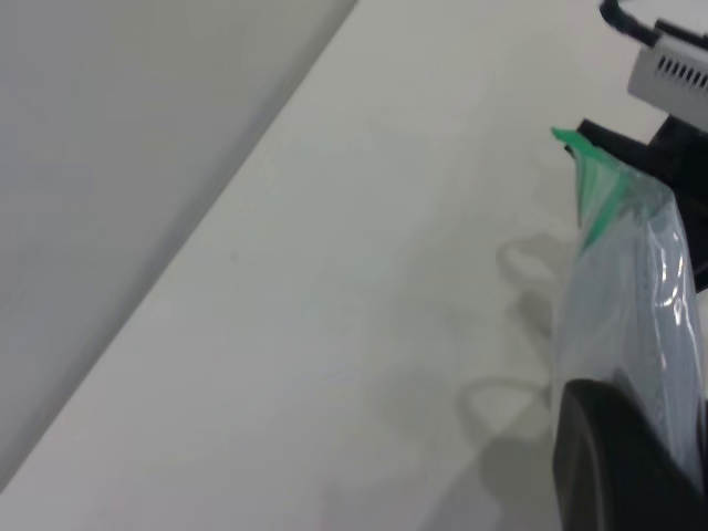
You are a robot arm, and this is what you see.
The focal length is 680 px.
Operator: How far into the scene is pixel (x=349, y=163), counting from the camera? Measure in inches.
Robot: Approximately 19.6 inches
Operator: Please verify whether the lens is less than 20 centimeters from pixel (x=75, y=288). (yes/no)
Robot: No
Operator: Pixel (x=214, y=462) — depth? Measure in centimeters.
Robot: Approximately 34.9 centimeters
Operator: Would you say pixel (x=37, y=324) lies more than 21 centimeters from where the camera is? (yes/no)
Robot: Yes
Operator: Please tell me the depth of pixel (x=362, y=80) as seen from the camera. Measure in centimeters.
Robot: Approximately 55.3 centimeters
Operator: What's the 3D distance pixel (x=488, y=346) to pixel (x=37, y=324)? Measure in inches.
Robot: Approximately 10.0 inches
